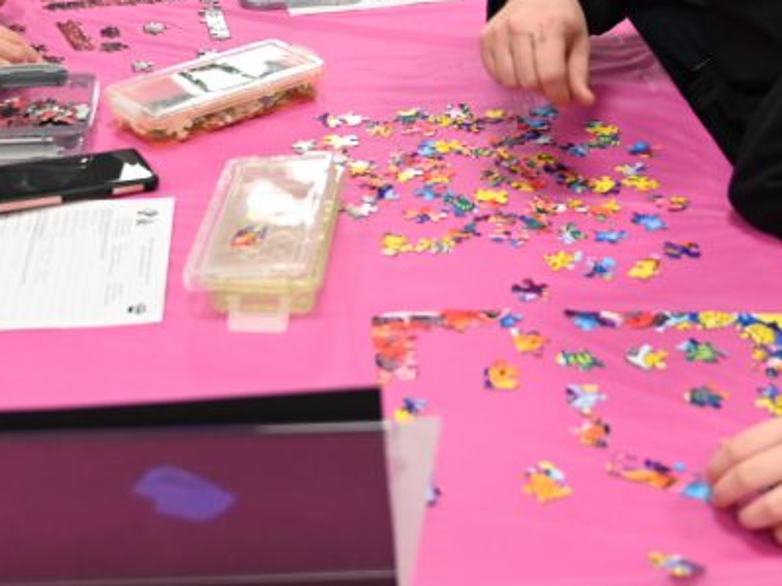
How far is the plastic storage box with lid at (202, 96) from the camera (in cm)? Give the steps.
Edge pixels: (117, 123), (322, 58)
True size ≈ 26.8 cm
Apparent size = √((322 - 117)² + (123 - 58)²) = 215 px
Focal length ≈ 1470 px
Distance from the camera = focal length · true size / apparent size = 1470 · 26.8 / 215 = 183.2 cm
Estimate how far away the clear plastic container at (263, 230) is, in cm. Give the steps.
Edge pixels: (263, 156), (263, 331)
True size ≈ 17.7 cm
Apparent size = 331 - 156 = 175 px
Distance from the camera = focal length · true size / apparent size = 1470 · 17.7 / 175 = 148.7 cm
